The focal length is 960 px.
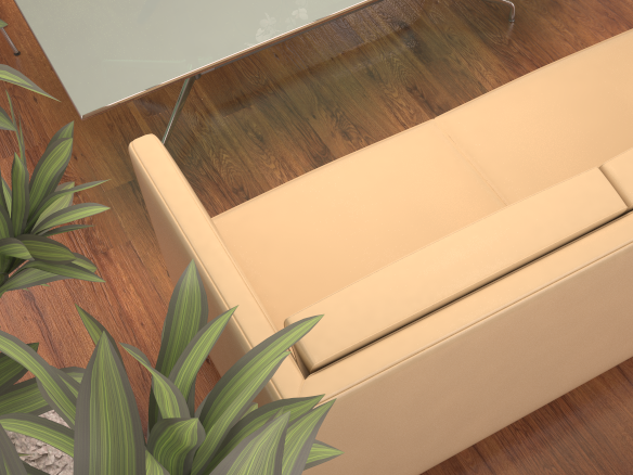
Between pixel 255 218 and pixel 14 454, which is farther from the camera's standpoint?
pixel 255 218

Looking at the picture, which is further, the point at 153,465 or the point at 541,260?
the point at 541,260

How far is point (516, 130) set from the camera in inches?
109

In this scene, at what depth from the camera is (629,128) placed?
9.05ft

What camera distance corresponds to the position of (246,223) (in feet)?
8.65

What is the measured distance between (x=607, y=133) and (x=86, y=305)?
65.3 inches

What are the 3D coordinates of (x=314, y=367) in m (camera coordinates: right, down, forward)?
(0.00, 0.26, 1.91)

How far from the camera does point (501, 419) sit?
242 cm

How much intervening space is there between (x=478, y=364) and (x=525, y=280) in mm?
223

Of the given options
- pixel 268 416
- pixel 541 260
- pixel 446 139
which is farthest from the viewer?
pixel 446 139

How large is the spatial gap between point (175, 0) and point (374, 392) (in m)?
1.58

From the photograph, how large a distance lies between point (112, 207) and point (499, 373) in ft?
5.21

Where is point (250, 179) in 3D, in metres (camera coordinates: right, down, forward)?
(-0.22, -0.20, 3.29)

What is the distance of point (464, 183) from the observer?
2681 mm

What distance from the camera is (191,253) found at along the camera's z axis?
6.97 feet

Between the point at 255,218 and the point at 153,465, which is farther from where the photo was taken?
the point at 255,218

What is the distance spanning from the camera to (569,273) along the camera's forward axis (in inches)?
79.7

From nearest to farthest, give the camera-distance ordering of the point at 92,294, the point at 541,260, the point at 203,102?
the point at 541,260 → the point at 92,294 → the point at 203,102

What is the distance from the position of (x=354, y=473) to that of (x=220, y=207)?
1280mm

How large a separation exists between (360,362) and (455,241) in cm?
34

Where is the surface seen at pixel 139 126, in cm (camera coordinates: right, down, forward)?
(-63, -39, 347)

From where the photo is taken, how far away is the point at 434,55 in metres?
3.59

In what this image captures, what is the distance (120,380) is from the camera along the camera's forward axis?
2.67 ft
